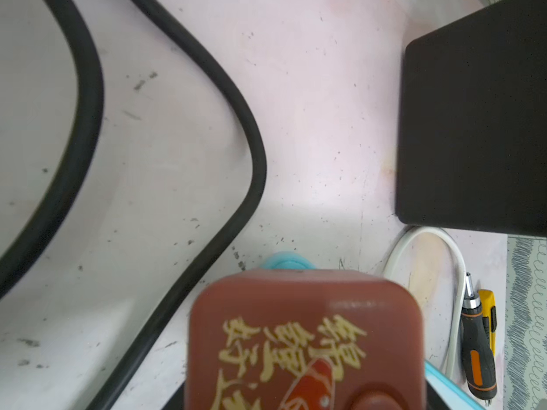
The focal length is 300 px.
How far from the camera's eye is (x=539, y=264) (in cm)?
48.4

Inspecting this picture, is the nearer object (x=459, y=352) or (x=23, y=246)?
(x=23, y=246)

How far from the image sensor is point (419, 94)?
0.723 feet

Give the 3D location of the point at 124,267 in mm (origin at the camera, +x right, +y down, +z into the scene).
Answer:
(-54, 22, 115)

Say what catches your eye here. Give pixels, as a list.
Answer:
- red socket block (305, 348)

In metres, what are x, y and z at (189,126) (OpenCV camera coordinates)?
(-0.035, -0.031, 0.130)

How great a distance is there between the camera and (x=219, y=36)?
0.140 m

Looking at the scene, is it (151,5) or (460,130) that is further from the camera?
(460,130)

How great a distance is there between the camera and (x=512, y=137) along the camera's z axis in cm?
16.5

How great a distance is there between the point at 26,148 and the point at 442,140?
224 mm

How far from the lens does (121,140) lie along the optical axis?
0.114 metres

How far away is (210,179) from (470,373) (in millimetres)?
375

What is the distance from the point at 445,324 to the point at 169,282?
11.90 inches

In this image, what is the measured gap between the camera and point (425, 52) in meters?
0.218

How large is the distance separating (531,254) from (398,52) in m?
0.497

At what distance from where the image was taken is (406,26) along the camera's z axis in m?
0.243

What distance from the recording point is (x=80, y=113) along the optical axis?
3.88 inches

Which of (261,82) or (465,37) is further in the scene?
(465,37)
